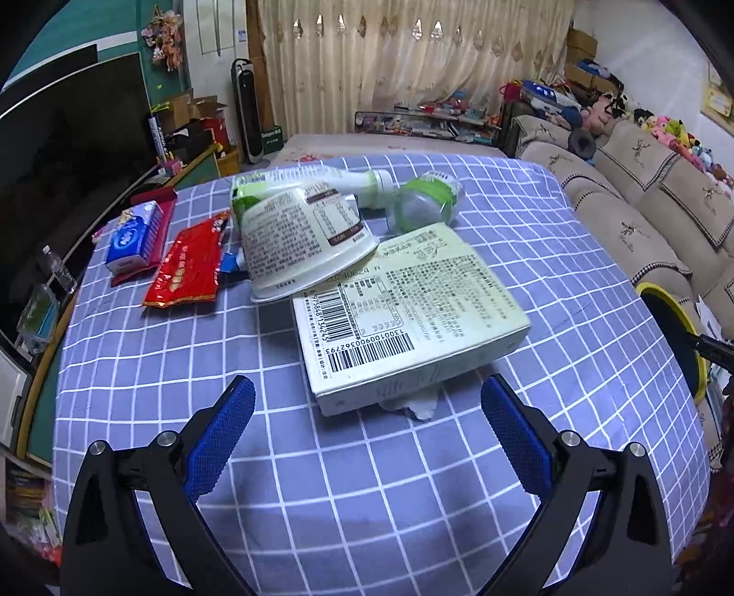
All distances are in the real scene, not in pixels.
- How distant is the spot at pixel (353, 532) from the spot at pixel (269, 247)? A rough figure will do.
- About 16 centimeters
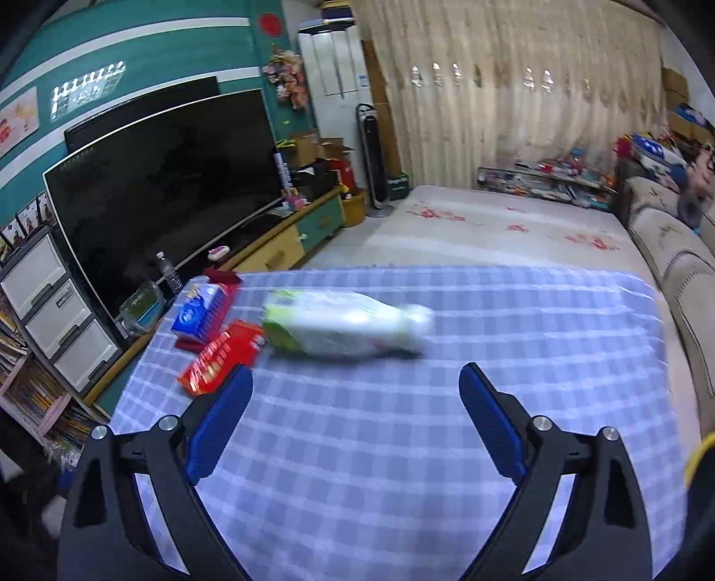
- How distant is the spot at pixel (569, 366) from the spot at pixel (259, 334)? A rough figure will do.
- About 31 centimeters
